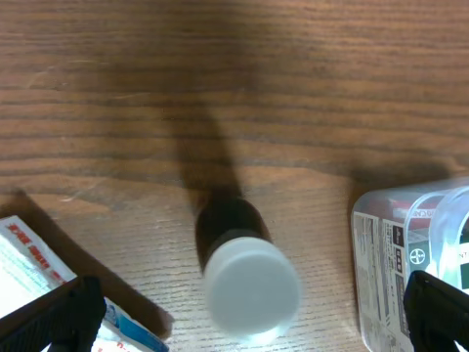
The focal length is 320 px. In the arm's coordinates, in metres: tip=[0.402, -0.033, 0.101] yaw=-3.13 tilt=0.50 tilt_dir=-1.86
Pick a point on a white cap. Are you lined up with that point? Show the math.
White cap: at (251, 277)
Spot straight below the gripper: (243, 289)
Error right in the image: about 0.001 m
Error up in the image: about 0.005 m
Image right, in the arm's axes = (cos(yaw), sin(yaw)) = (cos(-3.13), sin(-3.13)) = (-1.000, -0.012)
Image up, in the arm's axes = (-sin(yaw), cos(yaw)) = (0.012, -1.000)
Move = error right * image right + error up * image up = 0.001 * (-1.000, -0.012) + 0.005 * (0.012, -1.000) = (-0.001, -0.005) m
Goal = tip + move = (0.402, -0.033) + (-0.001, -0.005) = (0.401, -0.038) m
Length of the move = sqrt((-0.001)^2 + (-0.005)^2) = 0.005 m
Lined up (within 0.02 m)? 0.005 < 0.02, so yes
